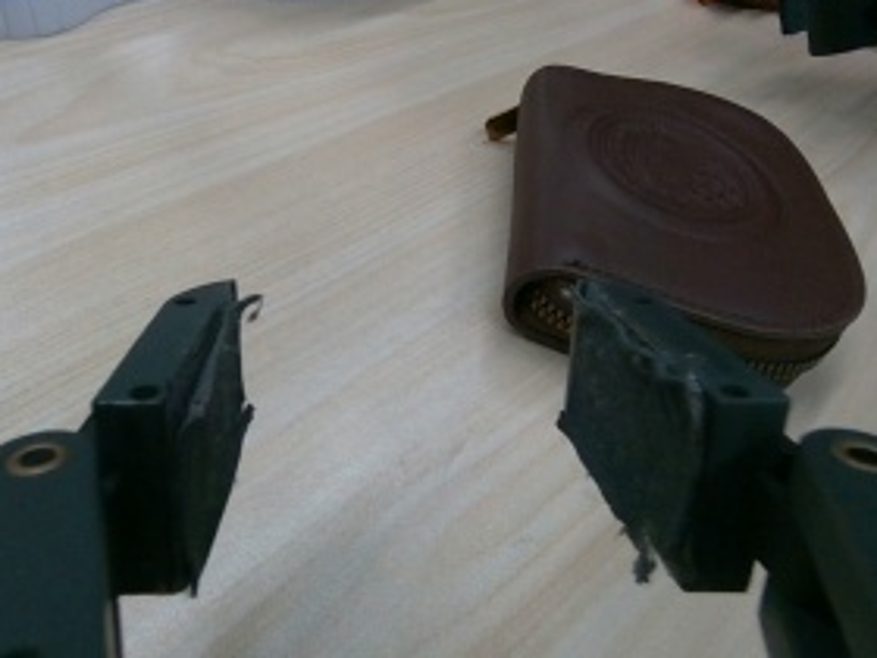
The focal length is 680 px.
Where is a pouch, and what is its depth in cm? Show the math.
Position in the image: (674, 211)
Edge pixels: (510, 200), (854, 252)
Size in the image = √((854 − 510)² + (252 − 200)²) = 348 px
Real size ≈ 8.8 cm
Depth = focal length × real size ÷ size in the image = 680 × 8.8 ÷ 348 = 17.2 cm
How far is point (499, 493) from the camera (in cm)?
14.3
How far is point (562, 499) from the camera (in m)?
0.14
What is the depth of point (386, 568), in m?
0.13
